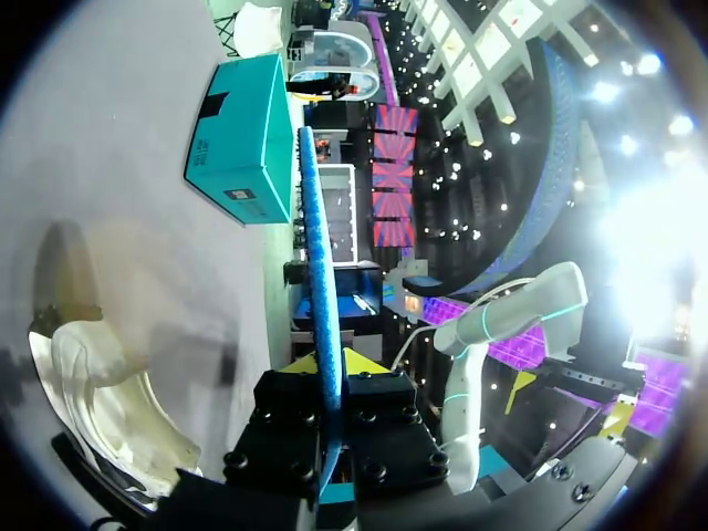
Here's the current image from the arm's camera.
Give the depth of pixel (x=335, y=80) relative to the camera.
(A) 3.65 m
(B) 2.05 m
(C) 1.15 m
(A) 3.65 m
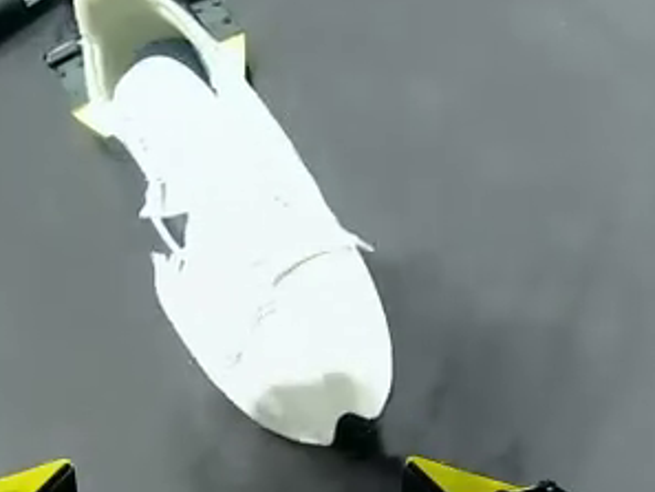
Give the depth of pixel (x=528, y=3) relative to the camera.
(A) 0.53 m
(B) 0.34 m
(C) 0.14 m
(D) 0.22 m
(B) 0.34 m
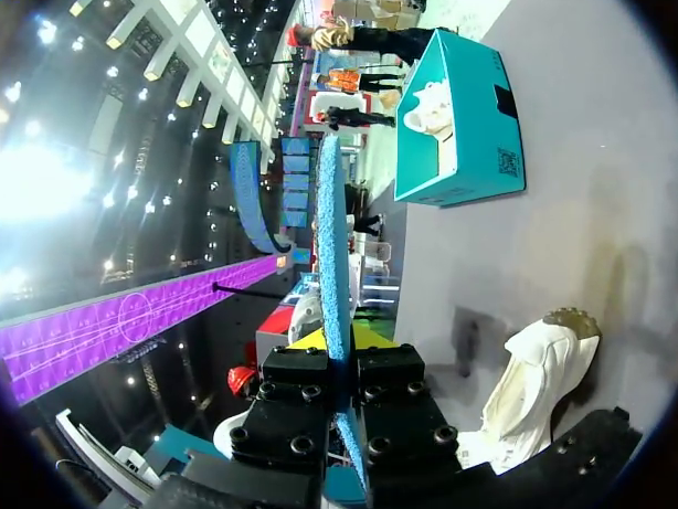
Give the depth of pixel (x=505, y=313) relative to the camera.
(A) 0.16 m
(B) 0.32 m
(B) 0.32 m
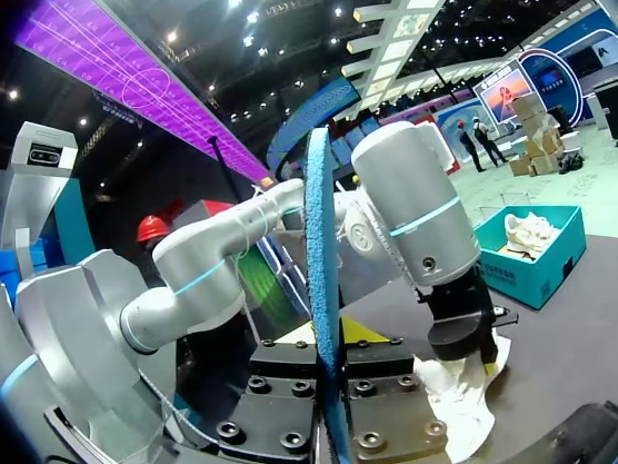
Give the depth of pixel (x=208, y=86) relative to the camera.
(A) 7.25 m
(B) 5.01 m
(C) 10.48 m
(B) 5.01 m
